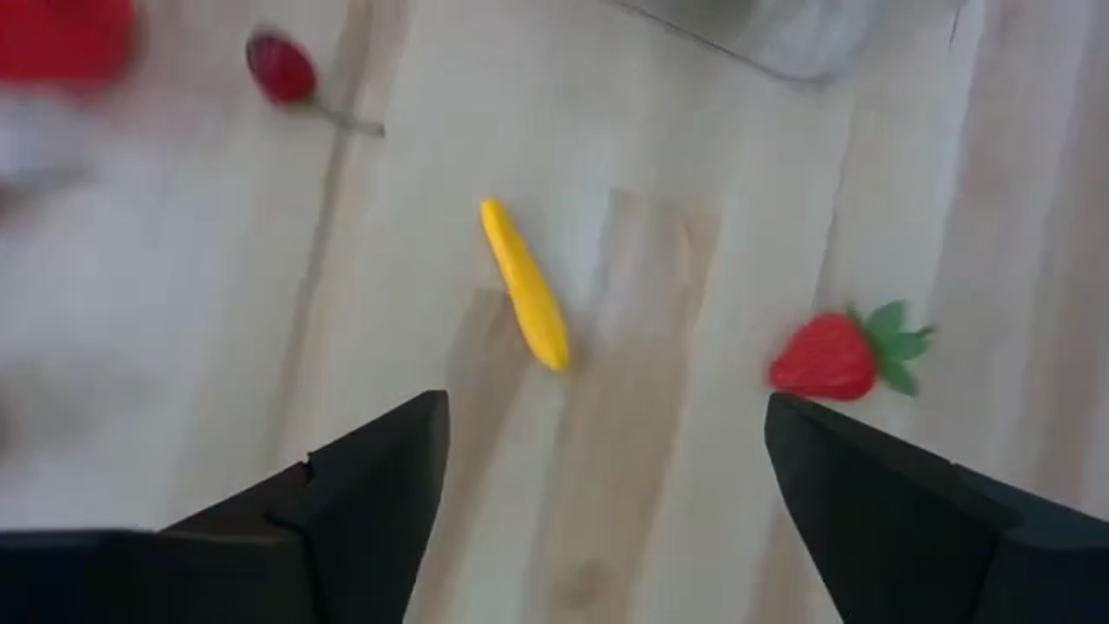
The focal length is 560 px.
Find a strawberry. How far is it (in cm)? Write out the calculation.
Position in the image: (844, 352)
Edges: (849, 312), (854, 400)
Span in pixels = sqrt((854 - 849)^2 + (400 - 312)^2) = 88 px
True span ≈ 3.1 cm
Distance = focal length * true span / span in pixels = 560 * 3.1 / 88 = 19.7 cm
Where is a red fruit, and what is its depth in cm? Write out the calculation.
Position in the image: (279, 63)
Edges: (262, 88), (300, 50)
Span in pixels = sqrt((300 - 262)^2 + (88 - 50)^2) = 54 px
True span ≈ 1.8 cm
Distance = focal length * true span / span in pixels = 560 * 1.8 / 54 = 18.7 cm
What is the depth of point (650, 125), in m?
0.21
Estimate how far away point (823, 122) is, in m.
0.22
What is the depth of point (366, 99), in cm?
20.7
